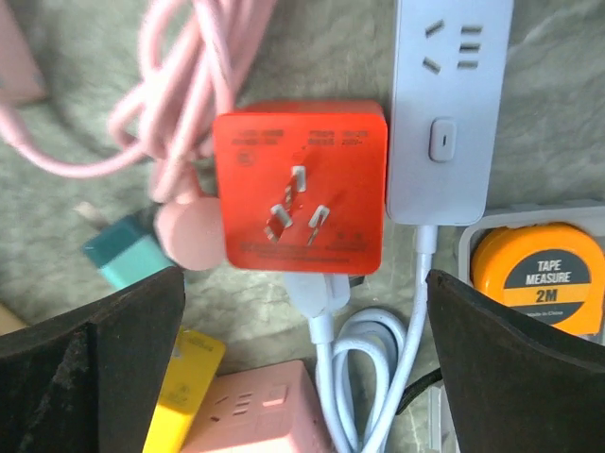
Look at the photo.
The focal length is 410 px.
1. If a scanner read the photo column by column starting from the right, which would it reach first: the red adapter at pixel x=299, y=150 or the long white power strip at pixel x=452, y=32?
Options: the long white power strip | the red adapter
the long white power strip
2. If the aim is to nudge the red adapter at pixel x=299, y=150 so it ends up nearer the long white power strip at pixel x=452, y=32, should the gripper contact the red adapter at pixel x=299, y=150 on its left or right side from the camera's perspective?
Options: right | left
left
